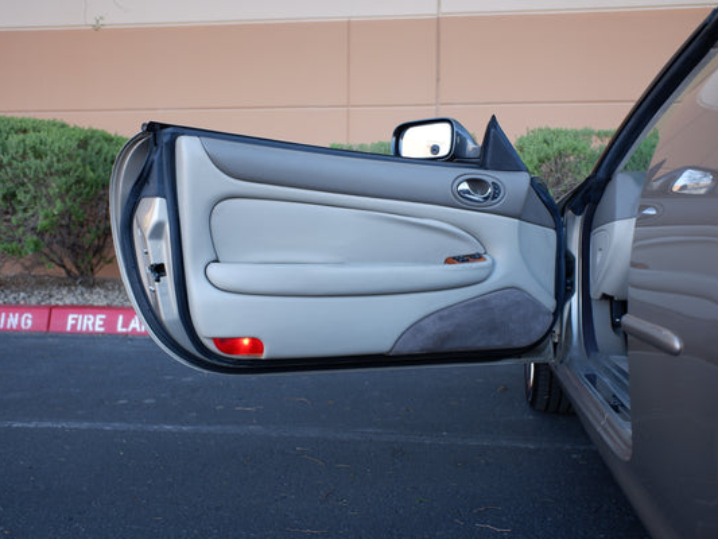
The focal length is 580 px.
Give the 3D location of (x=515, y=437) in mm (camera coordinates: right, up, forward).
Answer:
(785, -842, 2932)

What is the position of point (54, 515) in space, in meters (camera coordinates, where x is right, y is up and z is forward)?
(-1.13, -0.91, 2.15)

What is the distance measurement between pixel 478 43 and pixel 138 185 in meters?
6.41

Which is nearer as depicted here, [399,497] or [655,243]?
[655,243]

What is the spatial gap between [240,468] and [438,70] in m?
6.17

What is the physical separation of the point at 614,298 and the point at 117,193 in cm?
206

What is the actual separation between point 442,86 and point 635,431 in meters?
6.60

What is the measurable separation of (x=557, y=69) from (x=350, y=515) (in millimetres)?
6696

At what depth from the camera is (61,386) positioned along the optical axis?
377 cm

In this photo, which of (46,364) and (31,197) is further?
(31,197)

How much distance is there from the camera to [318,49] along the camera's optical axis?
7.56m

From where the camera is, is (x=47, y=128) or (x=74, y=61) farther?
(x=74, y=61)

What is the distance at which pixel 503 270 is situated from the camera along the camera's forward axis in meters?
2.03

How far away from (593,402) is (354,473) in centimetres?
106

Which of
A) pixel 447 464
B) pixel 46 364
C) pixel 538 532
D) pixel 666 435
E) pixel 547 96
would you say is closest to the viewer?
pixel 666 435

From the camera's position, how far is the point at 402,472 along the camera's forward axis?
8.31 feet

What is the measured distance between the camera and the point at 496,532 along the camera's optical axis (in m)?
2.04

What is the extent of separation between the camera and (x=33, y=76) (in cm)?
782

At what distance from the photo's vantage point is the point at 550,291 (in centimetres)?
212

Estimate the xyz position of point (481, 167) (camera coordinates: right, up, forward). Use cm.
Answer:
(44, 37, 211)

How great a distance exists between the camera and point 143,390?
3719mm

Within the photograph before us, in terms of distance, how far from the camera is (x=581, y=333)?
2464 mm

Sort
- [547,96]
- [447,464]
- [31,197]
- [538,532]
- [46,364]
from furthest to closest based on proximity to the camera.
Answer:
1. [547,96]
2. [31,197]
3. [46,364]
4. [447,464]
5. [538,532]
